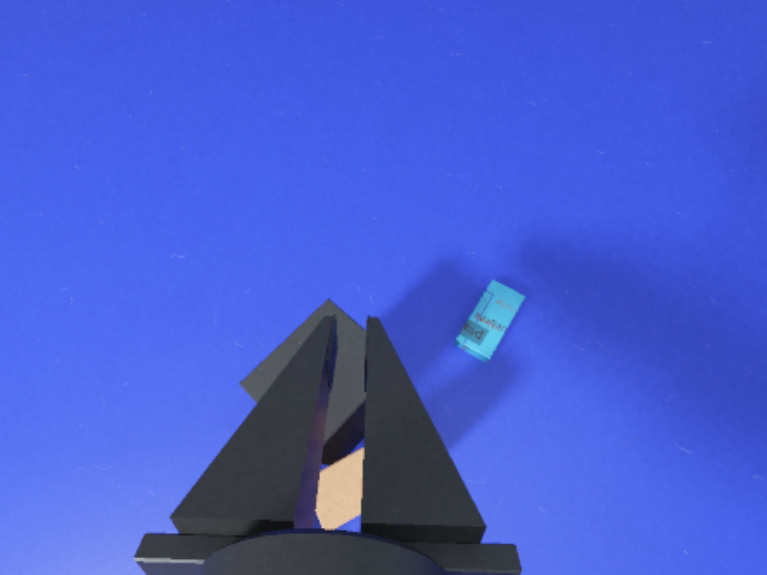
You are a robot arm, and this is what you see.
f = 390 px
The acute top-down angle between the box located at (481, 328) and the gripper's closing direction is 57°.
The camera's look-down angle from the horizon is 63°.
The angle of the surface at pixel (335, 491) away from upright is 90°.
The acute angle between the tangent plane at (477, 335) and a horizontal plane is 0°.
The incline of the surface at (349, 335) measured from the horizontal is 0°.
